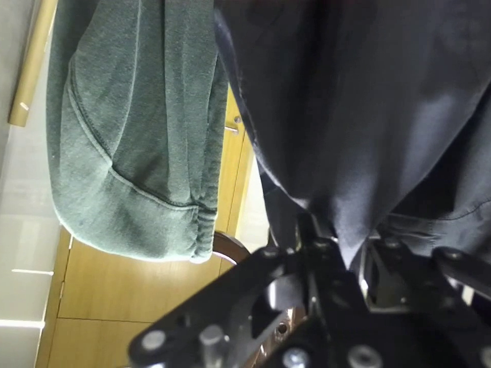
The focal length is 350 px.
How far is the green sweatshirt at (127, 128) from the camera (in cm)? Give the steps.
Physical size ~ 13.1 cm
Opposite edges: (47, 125), (223, 132)
Size in pixels = sqrt((223 - 47)**2 + (132 - 125)**2) = 176 px
Depth = focal length * physical size / size in pixels = 350 * 13.1 / 176 = 26.1 cm
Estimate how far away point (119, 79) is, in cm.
25.0
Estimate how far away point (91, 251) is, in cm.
213.4
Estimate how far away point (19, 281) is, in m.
2.085
